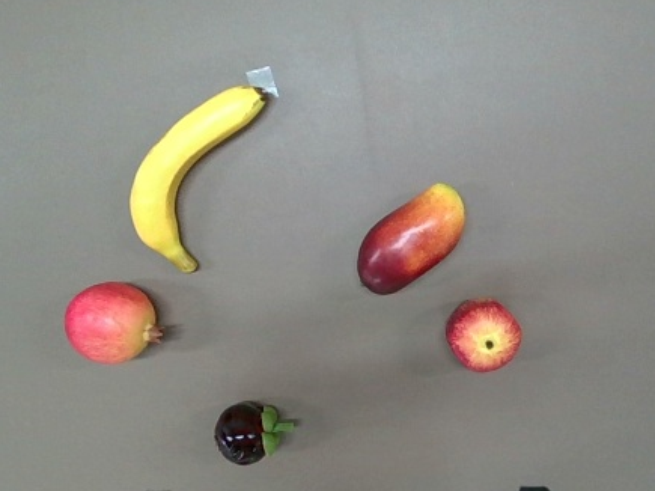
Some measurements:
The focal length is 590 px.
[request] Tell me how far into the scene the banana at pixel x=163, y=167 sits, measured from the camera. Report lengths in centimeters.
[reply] 55.4 cm.
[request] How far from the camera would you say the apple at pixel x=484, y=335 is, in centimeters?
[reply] 52.2 cm.
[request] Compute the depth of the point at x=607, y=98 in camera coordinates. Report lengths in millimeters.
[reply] 539 mm.
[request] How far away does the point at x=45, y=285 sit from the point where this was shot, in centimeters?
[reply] 61.2 cm.
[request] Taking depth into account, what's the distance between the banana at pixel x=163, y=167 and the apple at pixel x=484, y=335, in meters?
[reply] 0.331 m.
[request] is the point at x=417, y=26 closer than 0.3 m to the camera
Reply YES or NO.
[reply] NO.
